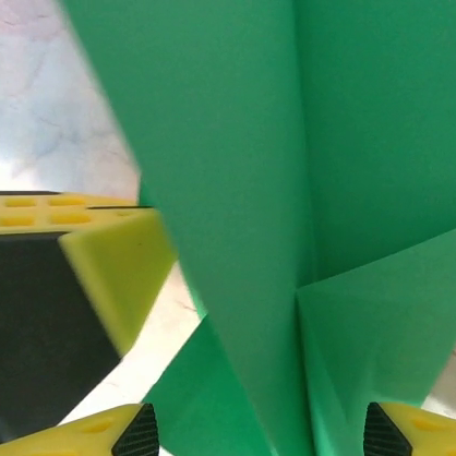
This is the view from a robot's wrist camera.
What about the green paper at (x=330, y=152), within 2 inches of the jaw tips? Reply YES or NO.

NO.

